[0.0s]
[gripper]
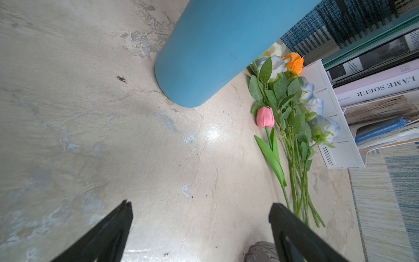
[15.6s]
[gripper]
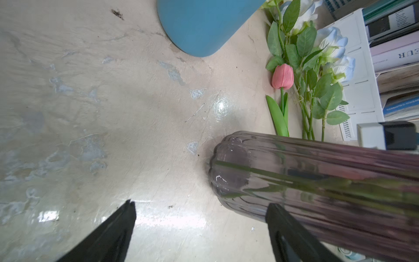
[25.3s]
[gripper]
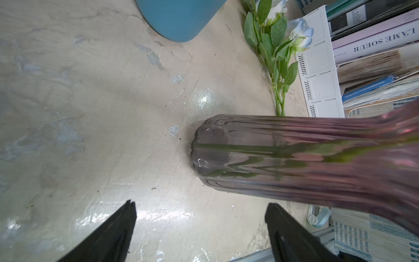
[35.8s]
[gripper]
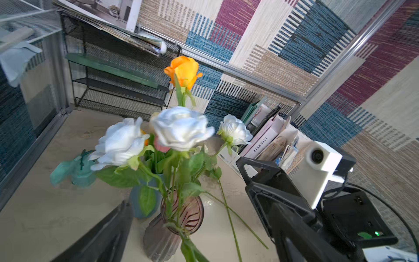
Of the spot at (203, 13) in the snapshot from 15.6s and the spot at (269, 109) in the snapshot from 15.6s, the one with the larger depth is the spot at (269, 109) in the snapshot from 15.6s.
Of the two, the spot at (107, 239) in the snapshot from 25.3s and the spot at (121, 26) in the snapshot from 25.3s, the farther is the spot at (121, 26) in the snapshot from 25.3s.
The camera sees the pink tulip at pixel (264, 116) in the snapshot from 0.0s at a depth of 0.31 meters.
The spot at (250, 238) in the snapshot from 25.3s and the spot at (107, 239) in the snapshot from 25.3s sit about 0.29 meters from each other.
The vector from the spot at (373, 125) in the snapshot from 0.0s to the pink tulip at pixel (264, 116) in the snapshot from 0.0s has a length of 0.41 meters.
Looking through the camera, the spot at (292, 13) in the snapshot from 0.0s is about 0.10 meters away.
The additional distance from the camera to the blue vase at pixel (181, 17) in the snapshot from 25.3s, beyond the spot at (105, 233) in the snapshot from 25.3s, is 0.10 meters.
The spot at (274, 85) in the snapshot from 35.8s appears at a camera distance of 0.76 meters.
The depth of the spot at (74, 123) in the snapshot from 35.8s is 0.58 meters.
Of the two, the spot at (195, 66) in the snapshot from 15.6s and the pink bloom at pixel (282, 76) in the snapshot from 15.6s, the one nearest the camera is the spot at (195, 66) in the snapshot from 15.6s.
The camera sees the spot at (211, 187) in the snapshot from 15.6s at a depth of 0.20 meters.
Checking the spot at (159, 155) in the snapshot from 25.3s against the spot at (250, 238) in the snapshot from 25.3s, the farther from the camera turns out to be the spot at (250, 238) in the snapshot from 25.3s.
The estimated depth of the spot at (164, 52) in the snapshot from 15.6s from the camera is 0.18 meters.
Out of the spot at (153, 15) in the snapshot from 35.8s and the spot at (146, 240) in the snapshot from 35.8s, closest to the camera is the spot at (146, 240) in the snapshot from 35.8s.
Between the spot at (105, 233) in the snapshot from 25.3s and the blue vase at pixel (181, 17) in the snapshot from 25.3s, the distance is 0.19 meters.
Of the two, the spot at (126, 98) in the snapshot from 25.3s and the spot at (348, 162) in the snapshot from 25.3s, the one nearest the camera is the spot at (348, 162) in the snapshot from 25.3s.
